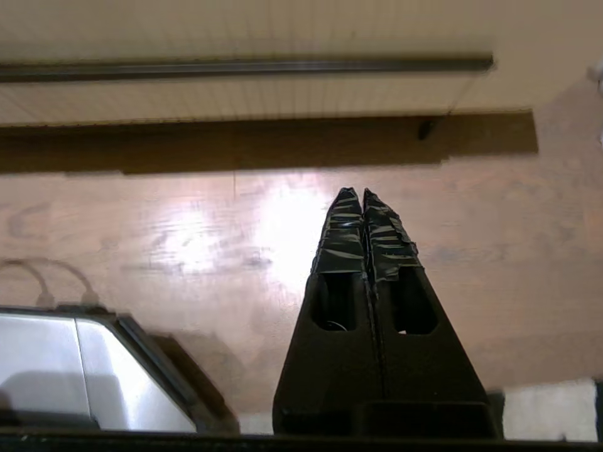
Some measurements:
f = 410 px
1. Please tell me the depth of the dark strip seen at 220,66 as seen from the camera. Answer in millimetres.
462
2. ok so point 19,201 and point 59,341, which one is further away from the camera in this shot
point 19,201
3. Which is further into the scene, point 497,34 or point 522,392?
point 522,392
